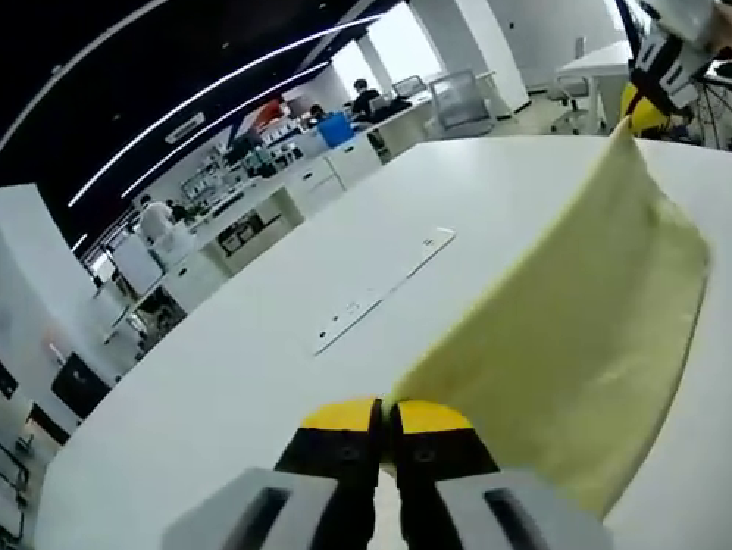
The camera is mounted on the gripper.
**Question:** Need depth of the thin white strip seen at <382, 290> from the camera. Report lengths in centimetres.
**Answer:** 47.8 cm.

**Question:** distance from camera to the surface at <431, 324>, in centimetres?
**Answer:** 36.9 cm.

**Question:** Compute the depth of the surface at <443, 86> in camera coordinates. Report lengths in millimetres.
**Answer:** 2485 mm.

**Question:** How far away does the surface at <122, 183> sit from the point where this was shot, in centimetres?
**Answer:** 485.2 cm.

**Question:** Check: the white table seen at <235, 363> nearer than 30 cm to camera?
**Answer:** No.

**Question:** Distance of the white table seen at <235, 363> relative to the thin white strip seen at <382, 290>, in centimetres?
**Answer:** 30.4 cm.

